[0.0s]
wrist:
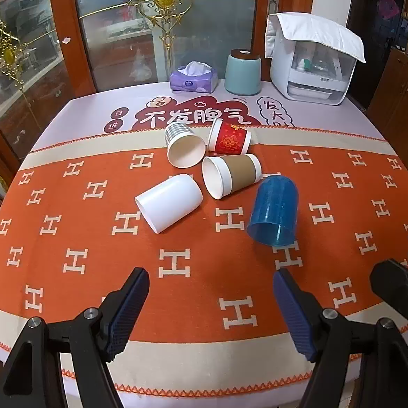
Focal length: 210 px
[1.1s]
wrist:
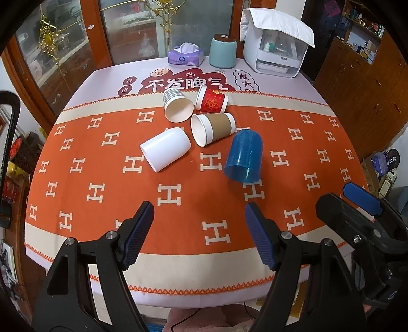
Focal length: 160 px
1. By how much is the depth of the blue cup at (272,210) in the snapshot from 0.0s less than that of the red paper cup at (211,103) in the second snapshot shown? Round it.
3 inches
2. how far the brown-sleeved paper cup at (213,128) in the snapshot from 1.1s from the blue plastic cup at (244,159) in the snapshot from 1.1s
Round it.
about 4 inches
